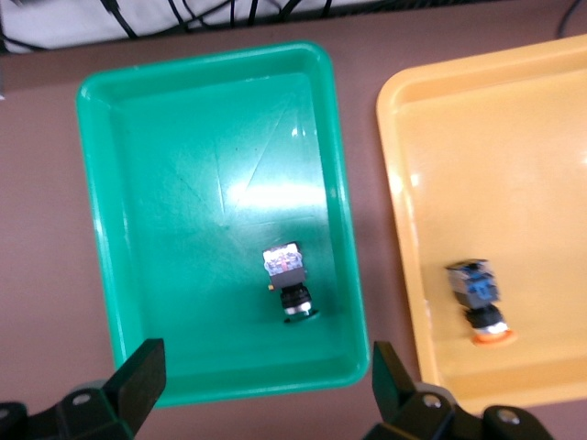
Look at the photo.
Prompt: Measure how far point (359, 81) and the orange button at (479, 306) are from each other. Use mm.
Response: 246 millimeters

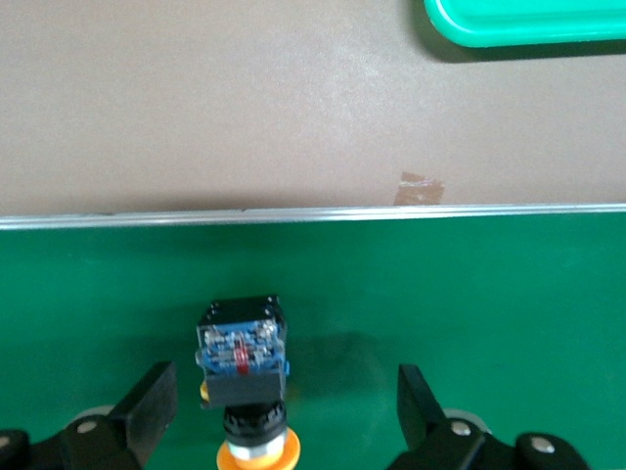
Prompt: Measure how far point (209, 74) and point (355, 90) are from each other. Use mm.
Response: 86 millimeters

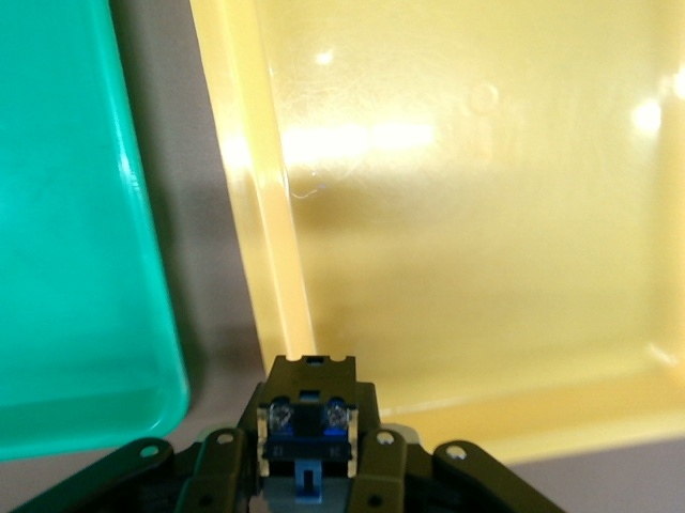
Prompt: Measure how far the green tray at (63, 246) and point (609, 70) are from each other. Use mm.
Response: 304 millimeters

